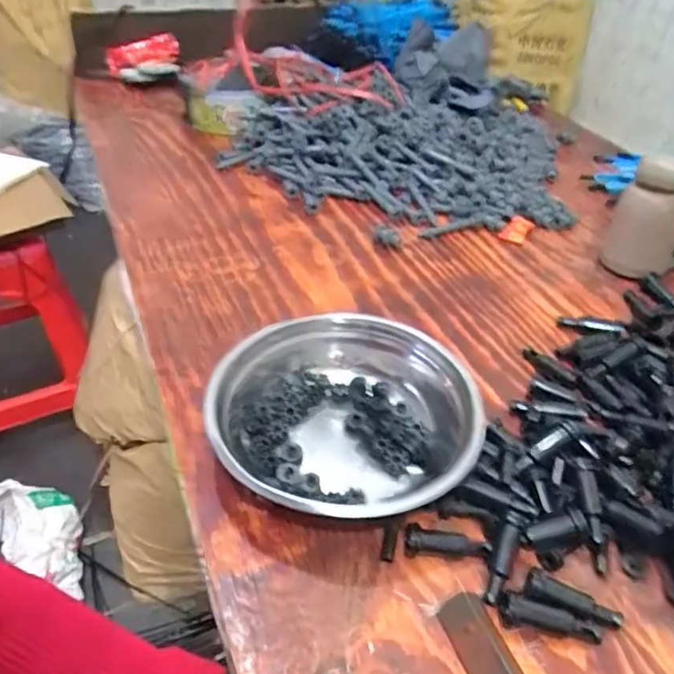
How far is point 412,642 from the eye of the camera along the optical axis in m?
0.403

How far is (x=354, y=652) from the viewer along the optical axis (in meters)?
0.398

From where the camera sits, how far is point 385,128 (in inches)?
38.37

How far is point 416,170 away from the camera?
0.904m

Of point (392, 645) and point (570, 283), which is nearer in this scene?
point (392, 645)

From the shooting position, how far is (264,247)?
2.627ft

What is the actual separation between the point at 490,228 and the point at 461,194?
7.0 cm

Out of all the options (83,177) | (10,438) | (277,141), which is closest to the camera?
(277,141)

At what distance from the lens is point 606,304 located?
2.488ft

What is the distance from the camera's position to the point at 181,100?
1.084 m

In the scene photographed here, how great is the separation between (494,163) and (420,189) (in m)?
0.170

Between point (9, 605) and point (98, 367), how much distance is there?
772mm

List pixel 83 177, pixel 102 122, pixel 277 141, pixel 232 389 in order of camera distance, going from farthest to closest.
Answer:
pixel 83 177, pixel 102 122, pixel 277 141, pixel 232 389

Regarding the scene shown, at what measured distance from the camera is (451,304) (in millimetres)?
731

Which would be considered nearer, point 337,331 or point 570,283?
point 337,331

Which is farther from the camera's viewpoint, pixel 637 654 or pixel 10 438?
pixel 10 438

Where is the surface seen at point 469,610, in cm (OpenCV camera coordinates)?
(9.2, 19.1, 41.6)

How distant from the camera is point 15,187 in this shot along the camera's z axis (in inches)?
47.22

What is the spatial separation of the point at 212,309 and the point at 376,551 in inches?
14.06

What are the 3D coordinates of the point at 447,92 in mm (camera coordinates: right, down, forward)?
(187, -415, 1029)

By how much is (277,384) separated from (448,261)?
0.334 meters

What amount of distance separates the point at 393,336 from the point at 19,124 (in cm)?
208.6

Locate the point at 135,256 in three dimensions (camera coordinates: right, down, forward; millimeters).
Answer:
(-247, -99, 734)
